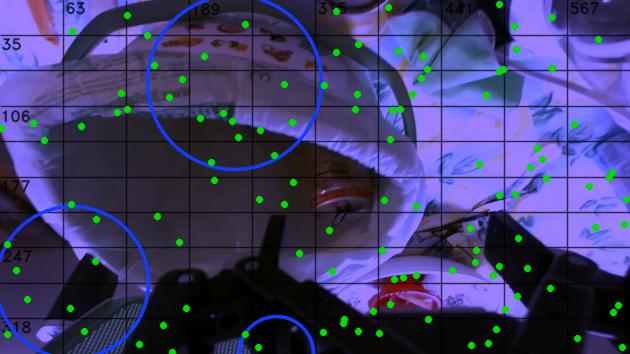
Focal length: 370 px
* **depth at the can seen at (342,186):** 0.30 metres
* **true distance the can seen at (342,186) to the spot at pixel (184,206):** 0.16 metres
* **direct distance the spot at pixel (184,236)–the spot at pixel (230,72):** 0.18 metres
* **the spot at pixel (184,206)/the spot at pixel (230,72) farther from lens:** the spot at pixel (184,206)
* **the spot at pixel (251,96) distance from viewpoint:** 0.22 metres
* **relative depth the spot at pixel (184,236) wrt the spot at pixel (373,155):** 0.10 metres
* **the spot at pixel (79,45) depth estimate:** 0.29 metres
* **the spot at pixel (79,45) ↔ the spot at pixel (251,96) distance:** 0.16 metres
